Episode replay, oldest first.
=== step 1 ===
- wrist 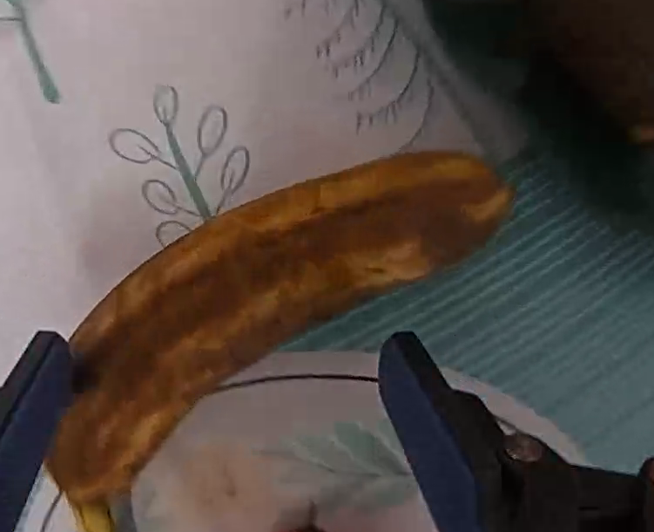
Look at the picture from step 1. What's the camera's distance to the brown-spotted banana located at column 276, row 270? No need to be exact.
roughly 12 cm
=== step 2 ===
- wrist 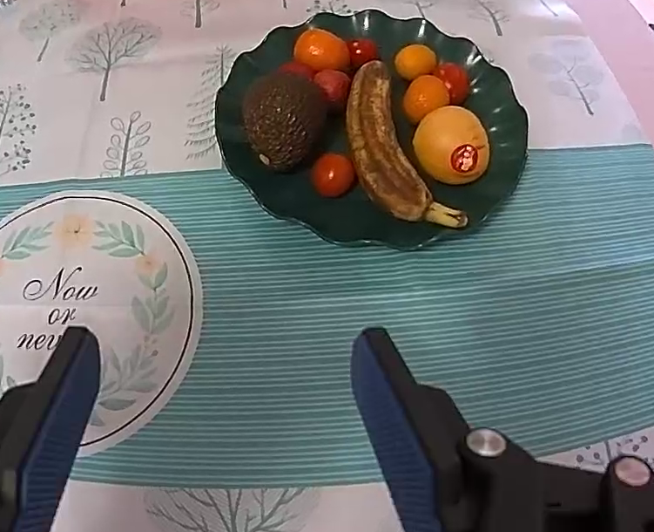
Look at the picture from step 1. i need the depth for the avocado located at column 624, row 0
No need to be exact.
roughly 9 cm
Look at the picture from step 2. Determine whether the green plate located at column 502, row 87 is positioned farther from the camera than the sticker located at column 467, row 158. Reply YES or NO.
YES
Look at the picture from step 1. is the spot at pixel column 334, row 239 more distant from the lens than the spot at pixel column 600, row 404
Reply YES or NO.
NO
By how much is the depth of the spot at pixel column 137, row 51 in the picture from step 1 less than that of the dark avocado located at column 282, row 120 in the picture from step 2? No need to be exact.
20 cm
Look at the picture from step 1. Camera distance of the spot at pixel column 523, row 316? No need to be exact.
roughly 14 cm
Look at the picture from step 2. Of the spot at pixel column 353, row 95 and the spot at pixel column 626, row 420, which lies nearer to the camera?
the spot at pixel column 626, row 420
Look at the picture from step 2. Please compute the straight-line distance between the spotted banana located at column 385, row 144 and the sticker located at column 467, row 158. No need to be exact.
roughly 6 cm
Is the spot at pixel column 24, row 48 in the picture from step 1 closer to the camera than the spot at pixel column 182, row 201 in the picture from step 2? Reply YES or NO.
YES
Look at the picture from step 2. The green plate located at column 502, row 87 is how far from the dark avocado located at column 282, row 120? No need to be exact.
roughly 19 cm
